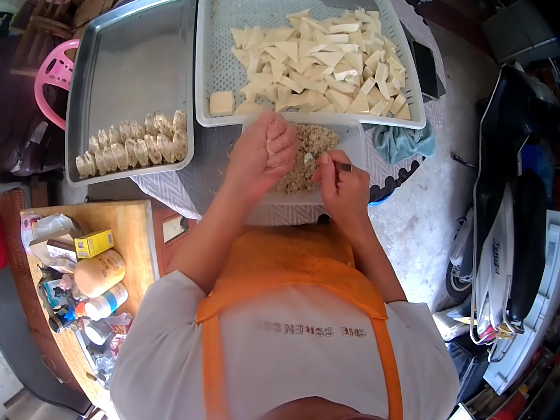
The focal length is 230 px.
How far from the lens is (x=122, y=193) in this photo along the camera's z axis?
1.060 m

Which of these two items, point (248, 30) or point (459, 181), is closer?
point (248, 30)

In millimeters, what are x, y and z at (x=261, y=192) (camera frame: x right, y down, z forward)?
(-24, -23, 300)

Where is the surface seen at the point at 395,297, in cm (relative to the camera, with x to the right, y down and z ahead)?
(21.5, 15.6, 35.6)

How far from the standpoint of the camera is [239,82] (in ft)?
1.291

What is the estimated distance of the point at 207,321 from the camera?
0.651ft

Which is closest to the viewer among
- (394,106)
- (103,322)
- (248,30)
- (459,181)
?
(248,30)

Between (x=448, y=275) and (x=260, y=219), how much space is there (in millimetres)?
1443

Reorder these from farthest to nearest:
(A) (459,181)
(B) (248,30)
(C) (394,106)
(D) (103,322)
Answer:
(A) (459,181)
(D) (103,322)
(C) (394,106)
(B) (248,30)

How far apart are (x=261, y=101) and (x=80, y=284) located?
636mm

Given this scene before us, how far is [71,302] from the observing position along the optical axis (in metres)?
0.432

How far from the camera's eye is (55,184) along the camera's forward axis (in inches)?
35.20

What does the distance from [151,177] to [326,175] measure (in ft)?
1.107

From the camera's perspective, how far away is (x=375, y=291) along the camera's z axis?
26.1 cm

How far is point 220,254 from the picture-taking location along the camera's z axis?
323mm

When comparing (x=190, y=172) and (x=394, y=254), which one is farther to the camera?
(x=394, y=254)

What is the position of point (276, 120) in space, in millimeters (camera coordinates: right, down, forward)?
(-2, -113, 271)

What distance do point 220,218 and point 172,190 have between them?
183mm

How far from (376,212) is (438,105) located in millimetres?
769

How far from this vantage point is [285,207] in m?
0.443

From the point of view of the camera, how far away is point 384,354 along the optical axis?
6.89 inches

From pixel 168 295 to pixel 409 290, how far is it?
1.461 m

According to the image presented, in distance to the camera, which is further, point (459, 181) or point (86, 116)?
point (459, 181)
